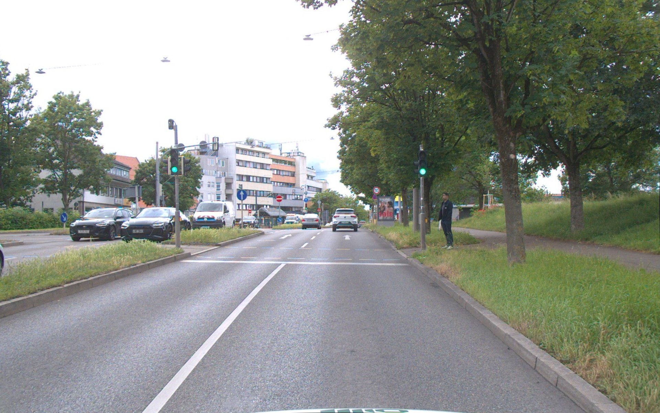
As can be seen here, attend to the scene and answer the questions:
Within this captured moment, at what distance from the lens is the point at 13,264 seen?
31.4ft

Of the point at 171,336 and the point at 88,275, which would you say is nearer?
the point at 171,336

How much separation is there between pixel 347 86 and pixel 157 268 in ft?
44.2

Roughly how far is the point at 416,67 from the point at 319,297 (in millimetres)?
5622

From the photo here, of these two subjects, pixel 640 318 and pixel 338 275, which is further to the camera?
pixel 338 275

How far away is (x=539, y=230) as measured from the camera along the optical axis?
23.8m

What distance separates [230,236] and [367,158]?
12388 millimetres

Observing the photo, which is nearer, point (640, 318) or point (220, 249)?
point (640, 318)

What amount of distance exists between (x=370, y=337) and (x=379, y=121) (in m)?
15.8

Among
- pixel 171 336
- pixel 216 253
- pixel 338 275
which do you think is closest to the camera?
pixel 171 336

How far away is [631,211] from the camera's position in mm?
20561

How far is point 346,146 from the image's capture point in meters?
36.5

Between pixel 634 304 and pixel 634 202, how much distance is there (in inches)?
728

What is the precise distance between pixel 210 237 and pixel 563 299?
16.4m

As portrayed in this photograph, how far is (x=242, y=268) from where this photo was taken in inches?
538

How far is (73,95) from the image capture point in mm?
57268

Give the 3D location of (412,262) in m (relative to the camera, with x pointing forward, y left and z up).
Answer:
(15.36, -2.14, -1.55)

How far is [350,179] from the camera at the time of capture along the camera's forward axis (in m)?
53.9

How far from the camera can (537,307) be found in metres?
6.85

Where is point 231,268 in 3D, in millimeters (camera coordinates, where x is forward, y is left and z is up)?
(13506, 2535, -1513)

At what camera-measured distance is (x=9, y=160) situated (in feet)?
153

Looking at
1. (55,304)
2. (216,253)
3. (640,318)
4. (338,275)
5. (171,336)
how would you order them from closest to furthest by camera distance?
1. (640,318)
2. (171,336)
3. (55,304)
4. (338,275)
5. (216,253)

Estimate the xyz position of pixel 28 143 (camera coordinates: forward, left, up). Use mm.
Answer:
(47820, 26429, 4908)
